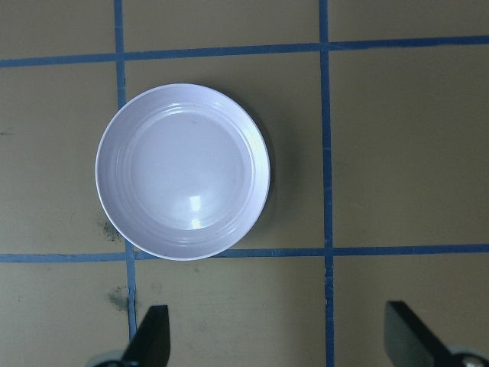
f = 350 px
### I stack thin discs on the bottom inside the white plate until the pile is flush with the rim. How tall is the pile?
Around 1.0 inches.

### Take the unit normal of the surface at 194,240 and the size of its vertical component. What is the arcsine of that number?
Around 56°.

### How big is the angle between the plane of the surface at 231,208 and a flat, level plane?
Around 13°.

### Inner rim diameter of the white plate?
Around 7.5 inches.

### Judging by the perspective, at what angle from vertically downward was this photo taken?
Around 5°.

